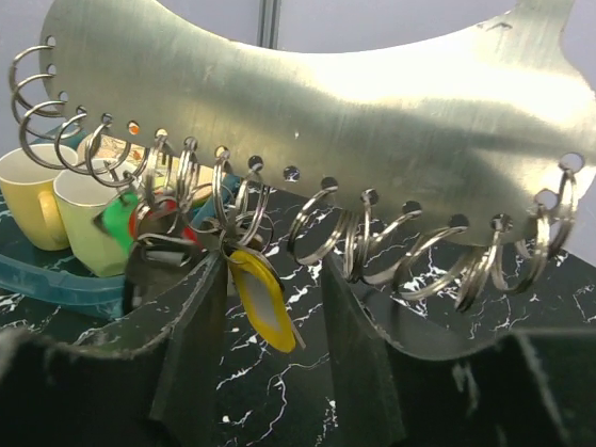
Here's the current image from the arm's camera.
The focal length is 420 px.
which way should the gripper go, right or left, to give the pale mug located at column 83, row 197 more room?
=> Right
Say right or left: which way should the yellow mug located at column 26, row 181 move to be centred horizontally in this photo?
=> Right
